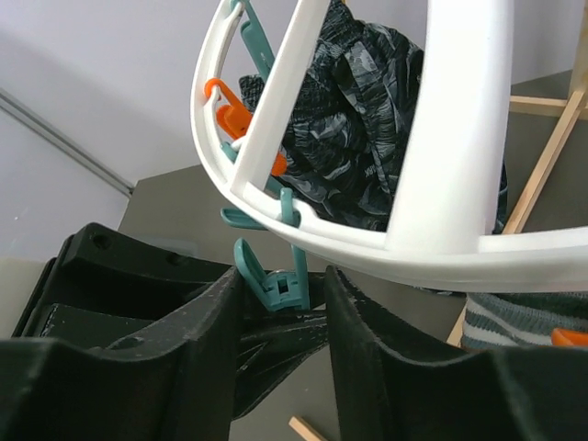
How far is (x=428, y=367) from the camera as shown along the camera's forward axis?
0.043 metres

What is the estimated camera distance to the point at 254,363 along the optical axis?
13.7 centimetres

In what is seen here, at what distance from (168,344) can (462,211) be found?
0.270ft

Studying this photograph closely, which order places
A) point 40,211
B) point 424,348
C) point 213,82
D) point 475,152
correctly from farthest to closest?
point 40,211 → point 213,82 → point 475,152 → point 424,348

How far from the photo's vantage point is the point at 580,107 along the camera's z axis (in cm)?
50.9

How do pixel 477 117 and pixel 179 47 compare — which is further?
pixel 179 47

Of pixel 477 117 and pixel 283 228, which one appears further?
pixel 283 228

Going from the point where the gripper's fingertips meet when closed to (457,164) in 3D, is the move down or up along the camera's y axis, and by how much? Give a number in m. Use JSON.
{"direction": "up", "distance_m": 0.037}

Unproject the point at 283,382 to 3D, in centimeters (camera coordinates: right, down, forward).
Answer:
(-1.6, 23.7, 53.4)

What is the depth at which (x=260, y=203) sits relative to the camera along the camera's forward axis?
0.461 feet

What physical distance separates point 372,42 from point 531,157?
37.8 cm

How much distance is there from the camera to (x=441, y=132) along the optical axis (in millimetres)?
106

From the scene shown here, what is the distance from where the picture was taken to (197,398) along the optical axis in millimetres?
71

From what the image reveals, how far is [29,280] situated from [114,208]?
964mm

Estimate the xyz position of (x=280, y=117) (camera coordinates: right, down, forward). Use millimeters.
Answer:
(-6, -46, 157)

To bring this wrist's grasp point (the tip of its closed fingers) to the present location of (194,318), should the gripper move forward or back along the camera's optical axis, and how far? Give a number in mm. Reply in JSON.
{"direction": "back", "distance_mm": 59}

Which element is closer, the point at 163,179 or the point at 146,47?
the point at 146,47

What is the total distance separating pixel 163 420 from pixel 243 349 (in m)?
0.075

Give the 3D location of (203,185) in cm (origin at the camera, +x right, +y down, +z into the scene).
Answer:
(-22.0, -9.3, 87.4)

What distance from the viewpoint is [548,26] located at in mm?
531

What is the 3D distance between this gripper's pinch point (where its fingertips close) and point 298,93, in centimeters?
8.1

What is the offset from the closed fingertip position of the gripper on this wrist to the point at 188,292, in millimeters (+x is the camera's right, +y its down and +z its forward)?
(-54, 17, 47)

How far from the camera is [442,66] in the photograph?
0.110m

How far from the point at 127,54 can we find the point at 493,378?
2.595 ft

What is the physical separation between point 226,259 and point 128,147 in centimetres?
43.7

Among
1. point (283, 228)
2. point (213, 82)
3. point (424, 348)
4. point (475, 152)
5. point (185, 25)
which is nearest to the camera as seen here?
point (424, 348)

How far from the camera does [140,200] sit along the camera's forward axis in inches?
38.23
